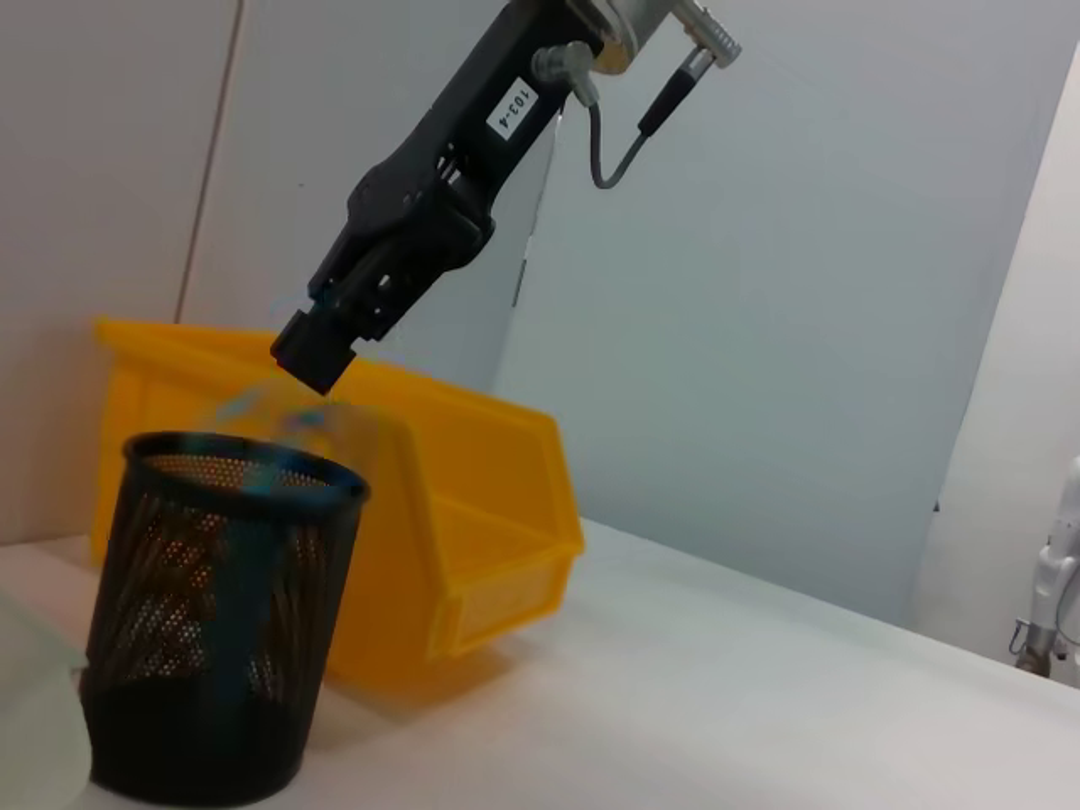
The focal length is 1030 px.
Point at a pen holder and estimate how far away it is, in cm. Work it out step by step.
Location: (221, 642)
Endpoints: (96, 601), (330, 645)
Apparent size = √((330 − 96)² + (645 − 601)²) = 238 px
Real size ≈ 7.7 cm
Distance = focal length × real size / apparent size = 1030 × 7.7 / 238 = 33.3 cm
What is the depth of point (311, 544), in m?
0.332
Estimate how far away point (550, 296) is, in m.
0.930
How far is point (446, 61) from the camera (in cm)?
73.1
